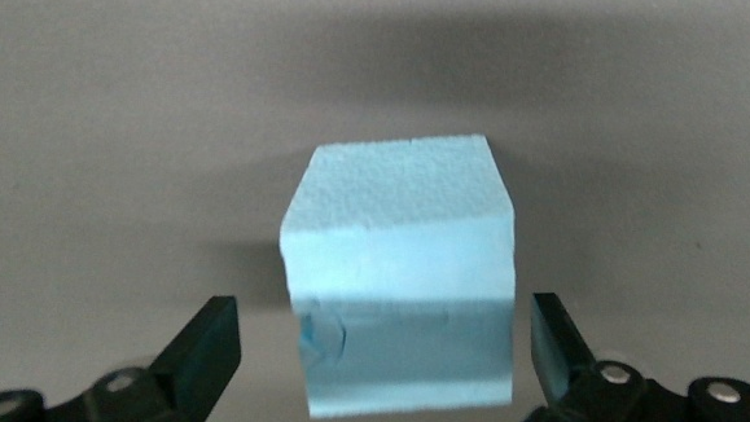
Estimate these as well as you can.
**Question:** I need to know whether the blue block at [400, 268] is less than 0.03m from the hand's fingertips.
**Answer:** No

